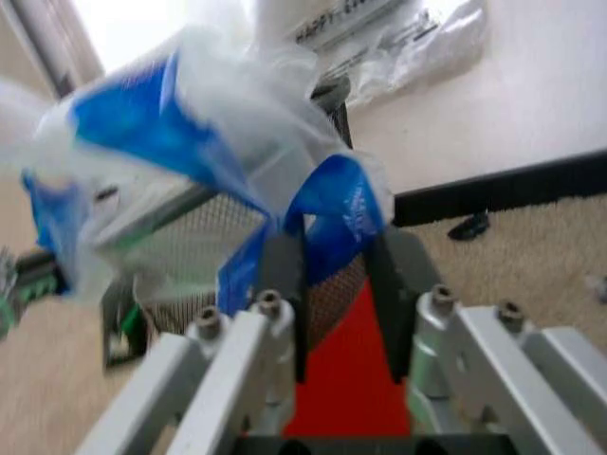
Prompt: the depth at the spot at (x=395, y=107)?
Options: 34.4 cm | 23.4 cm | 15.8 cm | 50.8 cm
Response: 50.8 cm

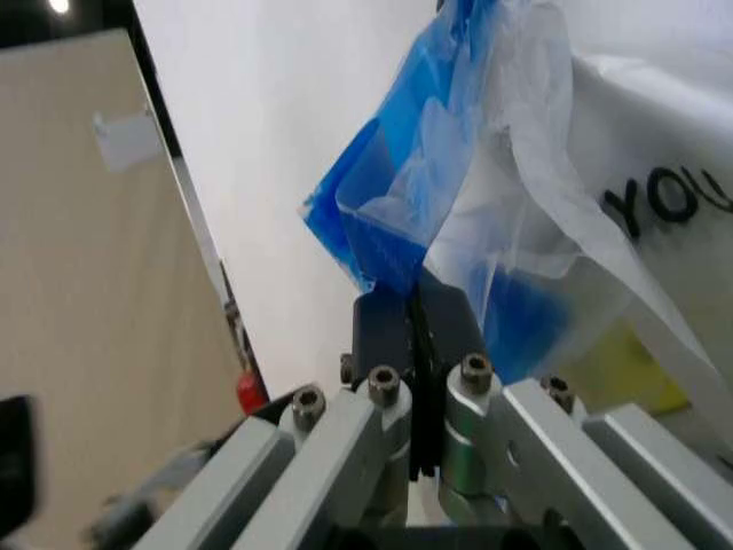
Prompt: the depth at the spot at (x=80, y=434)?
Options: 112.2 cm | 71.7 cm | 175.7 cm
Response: 175.7 cm

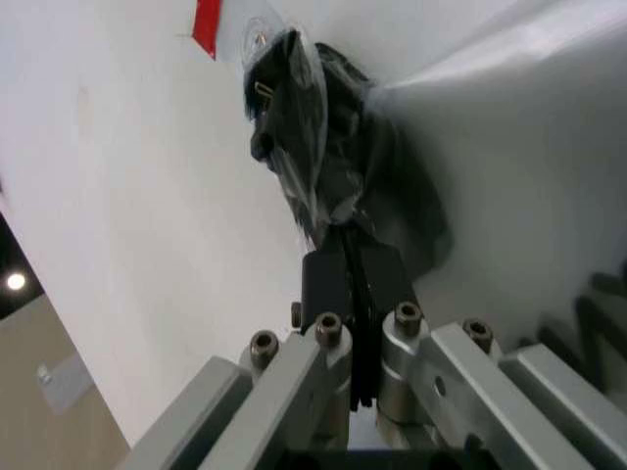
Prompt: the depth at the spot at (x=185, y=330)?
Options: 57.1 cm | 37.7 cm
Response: 37.7 cm

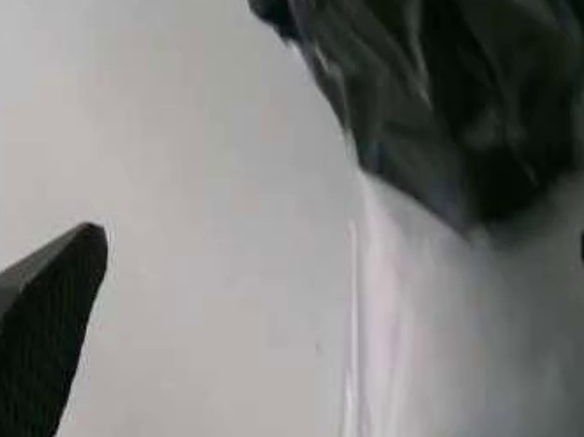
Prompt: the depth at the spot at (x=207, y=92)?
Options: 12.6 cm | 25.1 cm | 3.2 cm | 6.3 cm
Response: 25.1 cm

